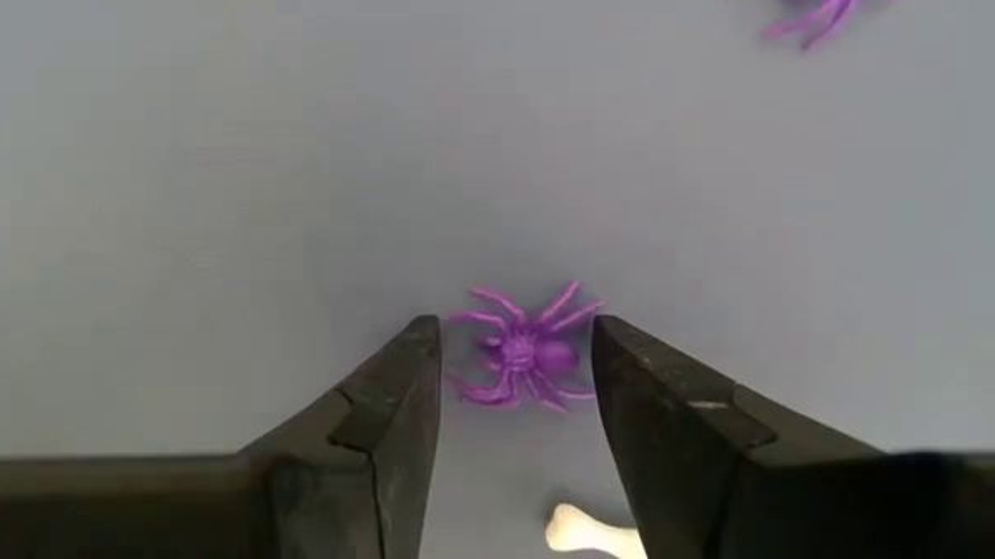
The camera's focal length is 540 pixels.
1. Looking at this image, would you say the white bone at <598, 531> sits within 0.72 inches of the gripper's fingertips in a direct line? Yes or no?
No
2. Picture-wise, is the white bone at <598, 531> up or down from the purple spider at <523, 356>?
Down
